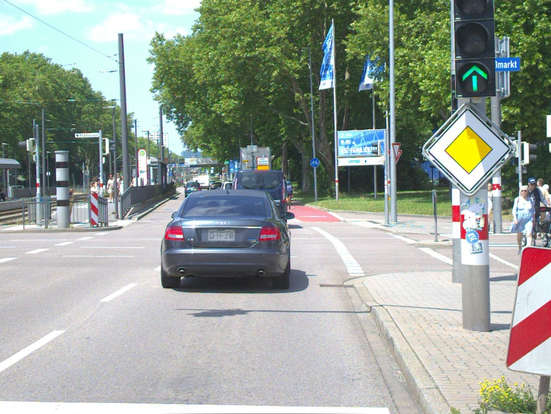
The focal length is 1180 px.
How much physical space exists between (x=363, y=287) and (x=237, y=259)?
9.20 feet

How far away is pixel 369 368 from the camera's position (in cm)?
997

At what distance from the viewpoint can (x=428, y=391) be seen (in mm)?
8373

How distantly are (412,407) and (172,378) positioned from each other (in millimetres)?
2090

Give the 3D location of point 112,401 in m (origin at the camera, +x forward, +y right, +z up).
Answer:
(8.37, -1.16, -1.37)

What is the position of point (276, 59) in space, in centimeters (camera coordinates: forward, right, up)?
(7400, 8, 916)

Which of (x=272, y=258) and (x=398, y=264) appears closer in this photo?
(x=272, y=258)

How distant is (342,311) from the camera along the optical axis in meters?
14.3

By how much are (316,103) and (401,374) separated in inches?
2712

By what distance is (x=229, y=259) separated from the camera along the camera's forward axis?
15637 mm

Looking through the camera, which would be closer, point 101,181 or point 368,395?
point 368,395

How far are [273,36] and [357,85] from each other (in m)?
8.79

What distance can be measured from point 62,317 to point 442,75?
1711 inches

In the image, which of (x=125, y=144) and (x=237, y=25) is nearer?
(x=125, y=144)

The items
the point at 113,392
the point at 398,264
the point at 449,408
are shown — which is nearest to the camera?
the point at 449,408

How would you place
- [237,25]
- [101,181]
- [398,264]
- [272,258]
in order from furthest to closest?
[237,25] → [101,181] → [398,264] → [272,258]

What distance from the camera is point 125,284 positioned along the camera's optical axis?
17648mm

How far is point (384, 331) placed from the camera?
12.6 meters

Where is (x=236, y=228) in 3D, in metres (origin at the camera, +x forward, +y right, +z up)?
(15.75, -0.52, -0.29)

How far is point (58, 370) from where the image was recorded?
973 cm

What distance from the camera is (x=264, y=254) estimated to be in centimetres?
1573

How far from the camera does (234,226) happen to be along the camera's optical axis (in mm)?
15822

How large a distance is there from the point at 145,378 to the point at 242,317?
4499 millimetres
